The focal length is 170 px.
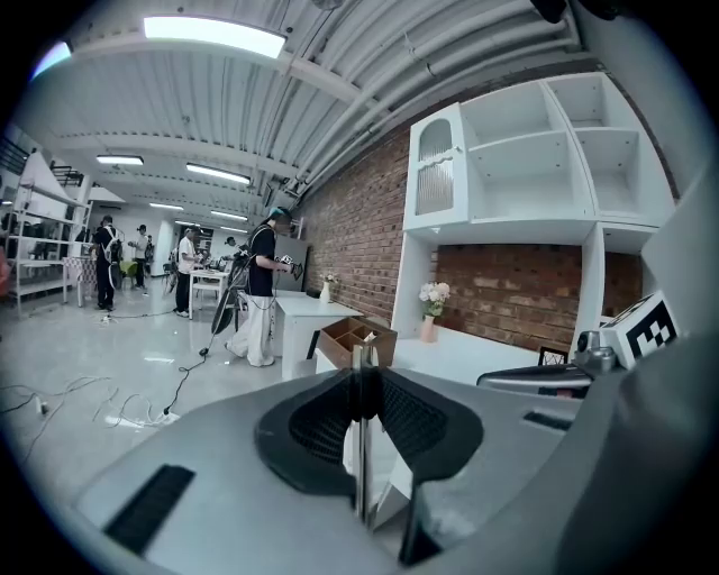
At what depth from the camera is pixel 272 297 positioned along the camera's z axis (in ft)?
4.928

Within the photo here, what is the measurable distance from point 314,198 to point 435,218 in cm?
280.4

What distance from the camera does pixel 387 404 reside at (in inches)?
3.73

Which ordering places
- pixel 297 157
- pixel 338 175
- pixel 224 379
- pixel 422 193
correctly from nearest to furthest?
pixel 422 193
pixel 224 379
pixel 338 175
pixel 297 157

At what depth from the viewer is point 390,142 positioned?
1.350 metres

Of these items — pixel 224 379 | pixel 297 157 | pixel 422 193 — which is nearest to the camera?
pixel 422 193

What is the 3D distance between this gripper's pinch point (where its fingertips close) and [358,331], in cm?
42.5

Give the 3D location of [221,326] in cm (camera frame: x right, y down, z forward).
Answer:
(-136.0, 39.5, 136.1)

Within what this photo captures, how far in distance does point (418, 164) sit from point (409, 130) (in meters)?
0.934

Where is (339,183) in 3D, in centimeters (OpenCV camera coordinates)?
(-28.8, -137.5, 206.6)

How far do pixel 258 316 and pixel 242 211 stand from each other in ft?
13.167

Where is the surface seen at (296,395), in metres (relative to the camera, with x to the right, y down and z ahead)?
(-0.031, 0.053, 0.070)

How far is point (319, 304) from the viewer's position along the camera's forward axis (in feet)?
4.885

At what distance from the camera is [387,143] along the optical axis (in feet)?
4.558

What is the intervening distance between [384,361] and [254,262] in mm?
1442

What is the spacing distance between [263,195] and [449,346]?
4.533 meters

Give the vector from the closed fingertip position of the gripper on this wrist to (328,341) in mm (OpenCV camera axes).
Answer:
(-108, 118, 387)

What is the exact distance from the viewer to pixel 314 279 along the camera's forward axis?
7.681ft

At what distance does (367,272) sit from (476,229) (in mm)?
952

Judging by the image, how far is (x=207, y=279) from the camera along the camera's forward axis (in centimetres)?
250.8

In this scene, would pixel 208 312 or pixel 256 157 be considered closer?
pixel 256 157

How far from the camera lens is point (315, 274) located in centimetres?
232.0

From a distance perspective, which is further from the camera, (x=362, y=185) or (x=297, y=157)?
(x=297, y=157)

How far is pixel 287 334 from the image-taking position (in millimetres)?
1236

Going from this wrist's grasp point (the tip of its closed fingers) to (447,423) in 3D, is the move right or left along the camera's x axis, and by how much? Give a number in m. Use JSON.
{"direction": "right", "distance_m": 0.024}

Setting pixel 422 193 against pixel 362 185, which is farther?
pixel 362 185

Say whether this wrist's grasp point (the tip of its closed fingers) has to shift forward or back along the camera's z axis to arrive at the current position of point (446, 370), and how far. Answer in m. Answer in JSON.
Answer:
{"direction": "forward", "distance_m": 0.403}
